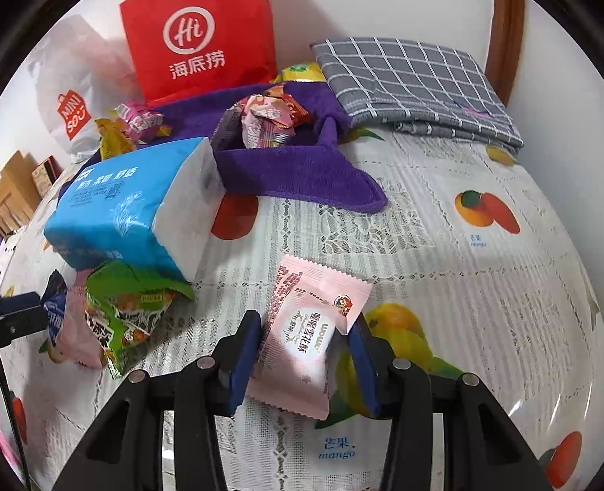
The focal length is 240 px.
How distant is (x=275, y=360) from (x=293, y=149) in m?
0.14

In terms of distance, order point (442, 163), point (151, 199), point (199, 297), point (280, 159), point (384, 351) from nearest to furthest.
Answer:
point (384, 351), point (151, 199), point (199, 297), point (280, 159), point (442, 163)

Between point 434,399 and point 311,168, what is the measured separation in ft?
0.50

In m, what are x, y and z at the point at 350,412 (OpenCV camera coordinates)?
(0.023, 0.079, 0.092)

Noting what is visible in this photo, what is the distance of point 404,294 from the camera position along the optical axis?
13.1 cm

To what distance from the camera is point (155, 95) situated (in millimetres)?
294

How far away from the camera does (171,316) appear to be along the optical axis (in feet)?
0.42

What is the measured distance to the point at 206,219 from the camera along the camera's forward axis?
16.1cm

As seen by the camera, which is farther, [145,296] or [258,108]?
[258,108]

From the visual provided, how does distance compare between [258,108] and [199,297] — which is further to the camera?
[258,108]

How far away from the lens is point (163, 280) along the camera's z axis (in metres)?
0.11

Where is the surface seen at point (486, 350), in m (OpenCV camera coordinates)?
(0.111, 0.062, 0.102)

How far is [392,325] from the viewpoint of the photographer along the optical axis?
0.12 meters

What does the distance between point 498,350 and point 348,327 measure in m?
0.10

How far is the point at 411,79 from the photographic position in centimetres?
27.9

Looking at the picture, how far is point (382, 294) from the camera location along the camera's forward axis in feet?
0.43

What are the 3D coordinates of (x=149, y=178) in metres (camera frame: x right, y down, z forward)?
(-0.091, -0.041, 0.118)

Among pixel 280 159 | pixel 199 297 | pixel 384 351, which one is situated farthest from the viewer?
pixel 280 159

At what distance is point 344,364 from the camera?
0.355ft

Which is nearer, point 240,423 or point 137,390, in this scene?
point 137,390

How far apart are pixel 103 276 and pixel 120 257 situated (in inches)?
2.04

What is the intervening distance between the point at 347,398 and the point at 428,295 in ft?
0.25

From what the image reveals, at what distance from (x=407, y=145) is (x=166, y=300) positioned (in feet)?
0.87
